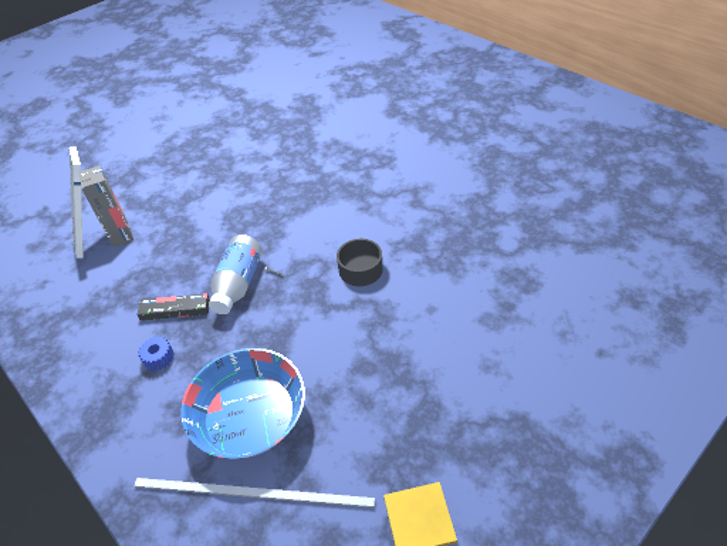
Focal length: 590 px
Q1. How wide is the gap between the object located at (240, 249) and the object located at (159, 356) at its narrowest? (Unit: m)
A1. 0.07

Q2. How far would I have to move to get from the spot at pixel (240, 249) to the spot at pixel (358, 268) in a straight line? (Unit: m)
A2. 0.17

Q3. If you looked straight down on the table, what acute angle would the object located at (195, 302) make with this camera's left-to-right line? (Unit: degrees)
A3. 4

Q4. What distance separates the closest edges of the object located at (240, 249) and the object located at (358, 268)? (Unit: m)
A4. 0.12

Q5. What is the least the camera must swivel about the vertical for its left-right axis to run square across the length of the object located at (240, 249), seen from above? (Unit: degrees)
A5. 15

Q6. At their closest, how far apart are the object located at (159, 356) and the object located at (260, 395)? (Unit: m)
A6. 0.07

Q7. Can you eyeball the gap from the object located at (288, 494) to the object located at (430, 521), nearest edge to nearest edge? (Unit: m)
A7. 0.01

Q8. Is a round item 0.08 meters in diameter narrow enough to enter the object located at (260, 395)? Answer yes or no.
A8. yes

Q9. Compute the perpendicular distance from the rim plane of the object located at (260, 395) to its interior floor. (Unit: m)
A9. 0.03

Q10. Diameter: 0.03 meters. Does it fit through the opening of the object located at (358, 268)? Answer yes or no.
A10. yes

